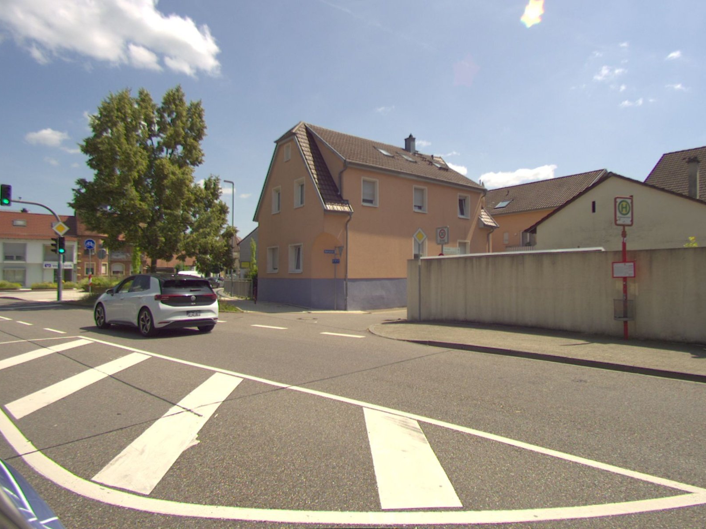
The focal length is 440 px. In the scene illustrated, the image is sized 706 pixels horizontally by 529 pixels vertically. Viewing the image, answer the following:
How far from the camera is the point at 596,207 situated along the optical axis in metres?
18.2

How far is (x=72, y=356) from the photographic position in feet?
27.3

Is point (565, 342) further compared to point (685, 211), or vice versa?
point (685, 211)

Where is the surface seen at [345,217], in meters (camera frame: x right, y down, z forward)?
(-0.33, -2.17, 20.90)

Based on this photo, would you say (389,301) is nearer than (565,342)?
No

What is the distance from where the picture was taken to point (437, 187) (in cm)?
2505

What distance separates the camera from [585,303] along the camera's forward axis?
1029cm

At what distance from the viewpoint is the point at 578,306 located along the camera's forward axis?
10407 mm

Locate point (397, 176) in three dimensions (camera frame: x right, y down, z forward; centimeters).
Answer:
(236, -453, 2312)

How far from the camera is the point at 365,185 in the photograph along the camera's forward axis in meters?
22.4

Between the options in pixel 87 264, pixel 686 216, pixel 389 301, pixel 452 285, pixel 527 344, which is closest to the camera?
pixel 527 344

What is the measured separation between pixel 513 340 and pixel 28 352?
392 inches

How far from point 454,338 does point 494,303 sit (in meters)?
2.52

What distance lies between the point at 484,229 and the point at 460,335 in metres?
17.7

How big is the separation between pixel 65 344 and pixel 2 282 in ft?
184

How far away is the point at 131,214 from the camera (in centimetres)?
2057

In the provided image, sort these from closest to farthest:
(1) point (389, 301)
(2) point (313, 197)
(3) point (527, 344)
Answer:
(3) point (527, 344), (2) point (313, 197), (1) point (389, 301)

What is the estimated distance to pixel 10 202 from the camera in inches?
894

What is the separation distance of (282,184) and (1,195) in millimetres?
13838

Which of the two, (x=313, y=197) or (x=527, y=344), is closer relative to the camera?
(x=527, y=344)

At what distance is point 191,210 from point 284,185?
510cm

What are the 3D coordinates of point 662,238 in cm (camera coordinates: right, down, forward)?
(1167, -96, 1633)

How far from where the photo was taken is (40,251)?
2182 inches
